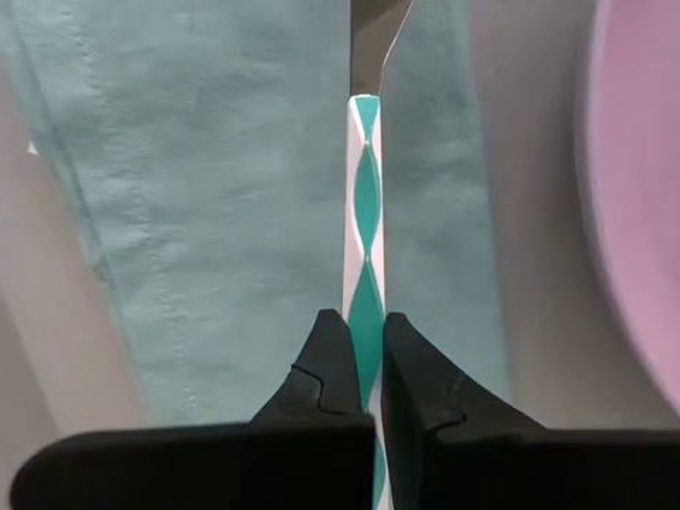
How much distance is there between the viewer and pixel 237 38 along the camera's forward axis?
0.426ft

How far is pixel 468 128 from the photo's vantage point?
141mm

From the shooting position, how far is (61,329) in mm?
148

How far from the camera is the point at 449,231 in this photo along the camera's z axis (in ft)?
0.486

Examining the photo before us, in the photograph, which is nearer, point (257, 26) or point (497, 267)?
point (257, 26)

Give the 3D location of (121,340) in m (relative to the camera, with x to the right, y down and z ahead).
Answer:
(-0.073, 0.029, 0.152)

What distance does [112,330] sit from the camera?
0.495 feet

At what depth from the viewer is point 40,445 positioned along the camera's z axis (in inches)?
6.03

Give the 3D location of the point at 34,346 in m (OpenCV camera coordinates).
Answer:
(-0.099, 0.030, 0.145)

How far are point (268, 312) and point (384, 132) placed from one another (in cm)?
6.8

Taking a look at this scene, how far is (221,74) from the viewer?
0.432ft

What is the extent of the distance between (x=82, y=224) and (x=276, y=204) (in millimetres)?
61

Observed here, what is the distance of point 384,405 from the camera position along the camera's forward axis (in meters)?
0.087

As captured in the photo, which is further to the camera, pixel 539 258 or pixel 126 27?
pixel 539 258

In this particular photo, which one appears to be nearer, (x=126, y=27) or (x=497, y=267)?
(x=126, y=27)

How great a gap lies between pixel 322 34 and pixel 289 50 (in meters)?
0.010

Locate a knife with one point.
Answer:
(366, 213)

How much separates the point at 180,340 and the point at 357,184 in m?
0.083
